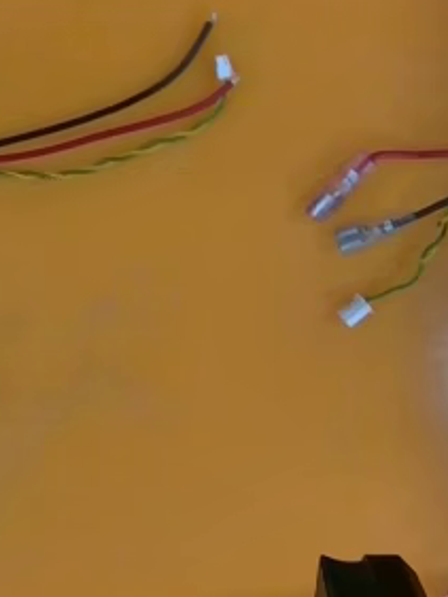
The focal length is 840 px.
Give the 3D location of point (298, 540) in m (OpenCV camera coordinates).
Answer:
(0.023, 0.076, 0.285)

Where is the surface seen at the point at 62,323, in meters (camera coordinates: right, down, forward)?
(-0.046, 0.007, 0.238)

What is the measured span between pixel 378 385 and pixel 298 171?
0.240 ft

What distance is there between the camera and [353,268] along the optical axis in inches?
9.50

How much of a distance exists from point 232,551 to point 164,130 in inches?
5.60

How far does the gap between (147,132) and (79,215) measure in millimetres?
29

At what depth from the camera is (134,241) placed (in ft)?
0.750

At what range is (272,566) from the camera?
28.9 cm

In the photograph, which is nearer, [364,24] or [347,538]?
[364,24]

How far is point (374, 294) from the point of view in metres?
0.246

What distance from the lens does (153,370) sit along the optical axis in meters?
0.249

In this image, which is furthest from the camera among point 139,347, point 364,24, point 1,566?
point 1,566

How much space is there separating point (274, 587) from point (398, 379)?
85 millimetres

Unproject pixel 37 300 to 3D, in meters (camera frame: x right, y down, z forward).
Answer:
(-0.052, 0.000, 0.233)

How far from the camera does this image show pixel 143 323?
0.791ft

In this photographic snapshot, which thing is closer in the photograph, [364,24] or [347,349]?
[364,24]

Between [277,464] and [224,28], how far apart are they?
13.5cm

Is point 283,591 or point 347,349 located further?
point 283,591

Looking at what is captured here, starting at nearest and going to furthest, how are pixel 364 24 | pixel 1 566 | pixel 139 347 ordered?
pixel 364 24 → pixel 139 347 → pixel 1 566

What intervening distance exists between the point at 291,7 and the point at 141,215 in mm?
67

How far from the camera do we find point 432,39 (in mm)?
214

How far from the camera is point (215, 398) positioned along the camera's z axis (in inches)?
10.06

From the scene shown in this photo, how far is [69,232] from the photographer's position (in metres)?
0.225
